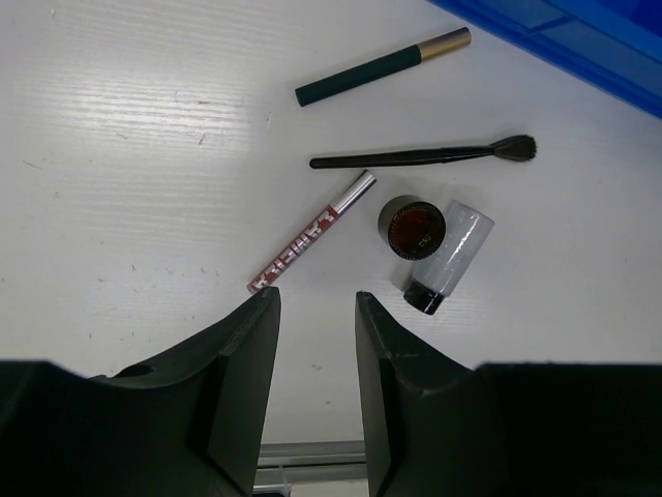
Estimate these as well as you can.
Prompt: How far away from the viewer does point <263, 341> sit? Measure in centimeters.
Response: Approximately 12.3 centimeters.

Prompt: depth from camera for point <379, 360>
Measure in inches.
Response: Close to 3.3 inches.

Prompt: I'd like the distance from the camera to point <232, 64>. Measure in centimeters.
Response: Its depth is about 27.9 centimeters.

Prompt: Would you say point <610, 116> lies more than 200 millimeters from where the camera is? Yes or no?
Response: yes

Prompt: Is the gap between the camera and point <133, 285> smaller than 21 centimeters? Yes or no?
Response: no

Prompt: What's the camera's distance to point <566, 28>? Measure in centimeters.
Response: 24.9 centimeters or so.

